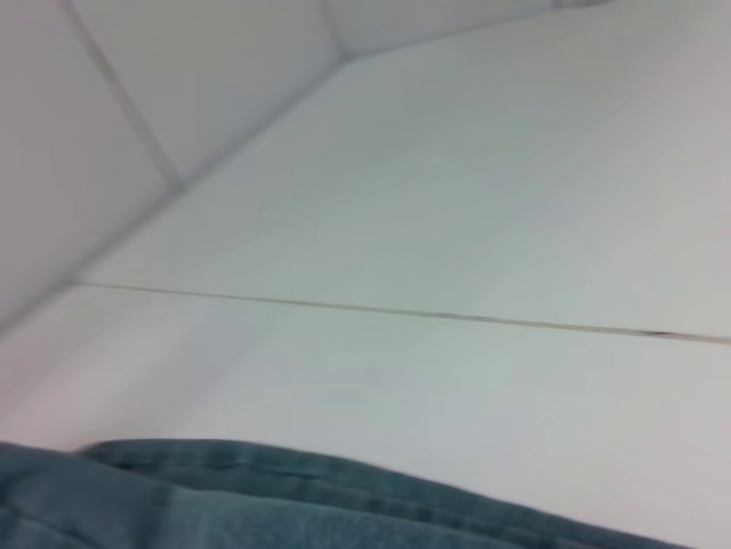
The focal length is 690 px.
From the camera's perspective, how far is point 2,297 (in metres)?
0.826

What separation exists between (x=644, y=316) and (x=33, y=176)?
2.397 feet

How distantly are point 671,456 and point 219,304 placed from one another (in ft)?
1.447

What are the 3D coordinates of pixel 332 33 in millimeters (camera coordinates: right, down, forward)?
(-67, -402, 1153)

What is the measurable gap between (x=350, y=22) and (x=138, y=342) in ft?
2.255

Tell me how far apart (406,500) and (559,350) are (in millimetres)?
126

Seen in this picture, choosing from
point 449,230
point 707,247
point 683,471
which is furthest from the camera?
point 449,230

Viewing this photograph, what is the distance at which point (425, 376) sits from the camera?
436 millimetres

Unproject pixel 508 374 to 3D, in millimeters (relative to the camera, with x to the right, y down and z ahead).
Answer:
(80, 58, 407)

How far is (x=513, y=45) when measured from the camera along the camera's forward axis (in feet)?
2.966

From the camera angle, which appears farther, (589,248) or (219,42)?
(219,42)

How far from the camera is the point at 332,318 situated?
0.544 metres

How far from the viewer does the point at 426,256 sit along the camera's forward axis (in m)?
0.559

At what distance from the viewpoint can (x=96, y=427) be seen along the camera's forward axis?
55.5 cm

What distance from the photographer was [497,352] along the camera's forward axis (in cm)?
42.7

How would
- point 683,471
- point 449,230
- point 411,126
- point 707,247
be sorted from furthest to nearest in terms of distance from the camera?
point 411,126 → point 449,230 → point 707,247 → point 683,471

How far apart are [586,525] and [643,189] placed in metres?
0.287

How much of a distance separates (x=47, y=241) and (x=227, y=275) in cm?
30.3

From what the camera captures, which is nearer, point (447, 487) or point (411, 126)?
point (447, 487)

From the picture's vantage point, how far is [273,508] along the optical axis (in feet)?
1.248

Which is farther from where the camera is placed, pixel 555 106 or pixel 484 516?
pixel 555 106

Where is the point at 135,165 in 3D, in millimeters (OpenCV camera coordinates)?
(-322, -150, 942)

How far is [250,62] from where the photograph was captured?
105.2 cm
